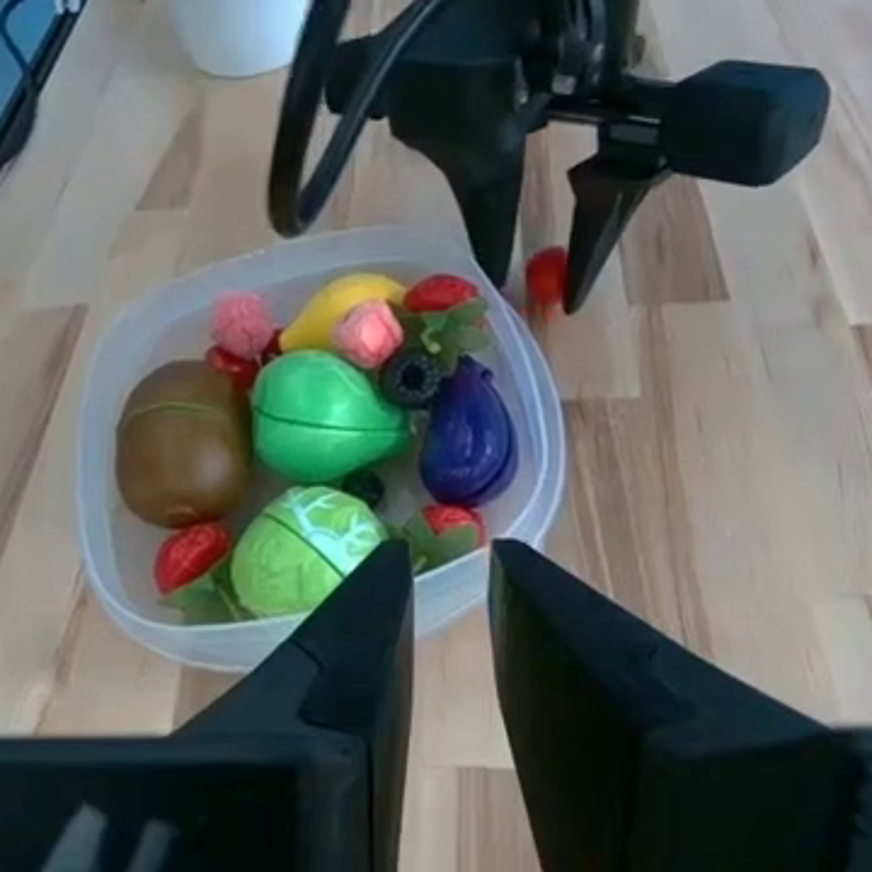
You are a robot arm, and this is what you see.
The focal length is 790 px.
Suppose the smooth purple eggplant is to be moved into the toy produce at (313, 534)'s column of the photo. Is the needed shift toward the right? no
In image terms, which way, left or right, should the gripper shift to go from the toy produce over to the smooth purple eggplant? right
